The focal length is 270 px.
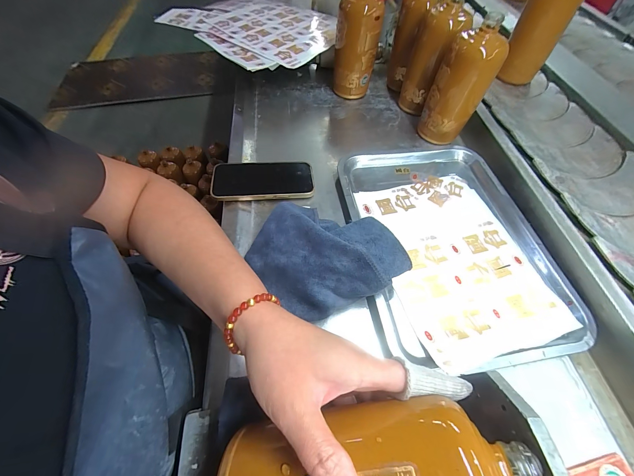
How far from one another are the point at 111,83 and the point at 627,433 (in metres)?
2.735

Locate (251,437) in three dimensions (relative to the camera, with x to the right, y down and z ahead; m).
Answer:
(-0.047, 0.143, 0.191)

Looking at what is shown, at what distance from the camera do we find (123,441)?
17.5 cm

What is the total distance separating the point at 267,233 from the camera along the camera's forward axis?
350 mm

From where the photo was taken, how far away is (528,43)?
21.62 inches

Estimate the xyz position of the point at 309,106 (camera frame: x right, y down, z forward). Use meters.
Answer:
(-0.015, -0.287, 0.579)

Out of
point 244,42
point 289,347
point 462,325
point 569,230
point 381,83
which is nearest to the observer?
point 289,347

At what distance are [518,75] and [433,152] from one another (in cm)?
33.2

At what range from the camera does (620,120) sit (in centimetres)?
50.7

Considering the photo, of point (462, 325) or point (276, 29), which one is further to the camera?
point (276, 29)

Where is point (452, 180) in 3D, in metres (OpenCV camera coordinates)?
(0.235, -0.099, 0.462)

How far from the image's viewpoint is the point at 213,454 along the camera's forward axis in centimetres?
24.1

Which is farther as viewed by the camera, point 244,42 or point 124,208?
point 244,42

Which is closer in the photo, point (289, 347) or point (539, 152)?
point (289, 347)

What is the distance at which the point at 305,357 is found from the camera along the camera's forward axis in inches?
6.65

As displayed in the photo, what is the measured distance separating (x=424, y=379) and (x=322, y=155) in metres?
0.400

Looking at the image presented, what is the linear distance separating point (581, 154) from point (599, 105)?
7.22 inches

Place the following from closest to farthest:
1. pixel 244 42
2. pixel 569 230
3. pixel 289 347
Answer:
pixel 289 347 → pixel 569 230 → pixel 244 42

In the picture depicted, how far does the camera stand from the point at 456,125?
0.481 meters

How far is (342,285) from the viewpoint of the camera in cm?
31.1

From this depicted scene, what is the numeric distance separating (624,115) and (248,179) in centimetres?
73.0

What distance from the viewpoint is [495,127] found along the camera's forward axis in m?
0.477

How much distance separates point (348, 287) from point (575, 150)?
0.509 m
